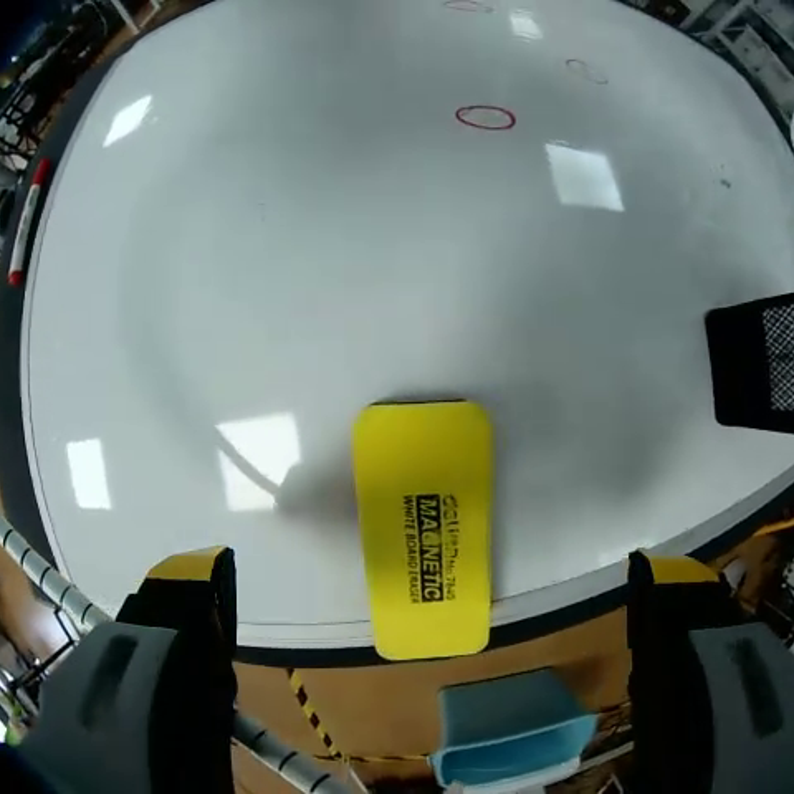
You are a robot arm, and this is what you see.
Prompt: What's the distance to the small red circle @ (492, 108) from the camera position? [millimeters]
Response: 142 millimeters or so.

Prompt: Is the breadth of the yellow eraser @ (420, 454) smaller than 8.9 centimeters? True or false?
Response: true

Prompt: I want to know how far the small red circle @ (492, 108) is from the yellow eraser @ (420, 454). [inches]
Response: approx 7.5 inches

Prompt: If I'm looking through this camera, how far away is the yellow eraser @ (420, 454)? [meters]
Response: It's 0.119 meters away.

